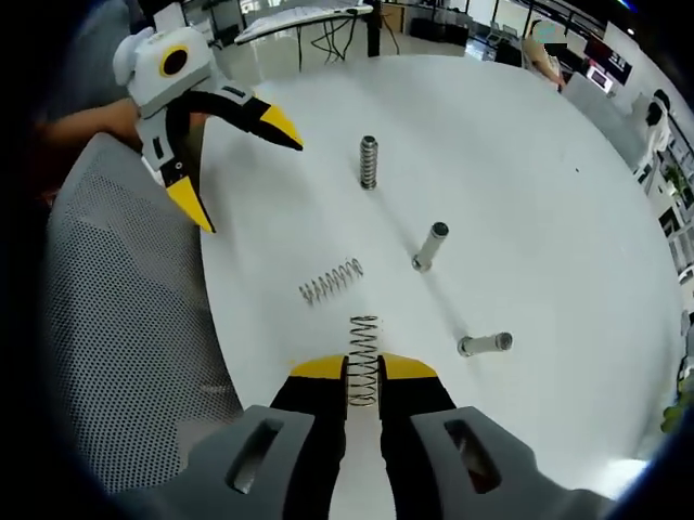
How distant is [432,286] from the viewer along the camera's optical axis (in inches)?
7.21

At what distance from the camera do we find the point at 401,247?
19.8 centimetres

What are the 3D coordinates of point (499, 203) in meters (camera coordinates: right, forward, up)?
(0.160, 0.218, 0.059)

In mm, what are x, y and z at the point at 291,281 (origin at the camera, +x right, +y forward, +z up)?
(-56, 189, -22)

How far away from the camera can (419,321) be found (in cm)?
17.2

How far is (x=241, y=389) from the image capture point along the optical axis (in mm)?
150

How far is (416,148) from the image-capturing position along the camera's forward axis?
0.827ft

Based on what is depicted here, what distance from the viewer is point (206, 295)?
207 millimetres

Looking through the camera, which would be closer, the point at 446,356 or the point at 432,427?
the point at 432,427

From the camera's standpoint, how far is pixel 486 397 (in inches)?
5.53

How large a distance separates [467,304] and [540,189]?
0.21m

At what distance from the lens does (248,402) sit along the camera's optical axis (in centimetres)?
14.5

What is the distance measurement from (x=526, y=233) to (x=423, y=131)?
185 mm

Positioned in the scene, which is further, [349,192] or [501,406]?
[349,192]

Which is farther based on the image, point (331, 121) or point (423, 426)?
point (331, 121)

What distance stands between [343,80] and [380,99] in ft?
0.37

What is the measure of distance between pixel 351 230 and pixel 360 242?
1.4 centimetres

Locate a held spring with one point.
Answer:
(365, 347)
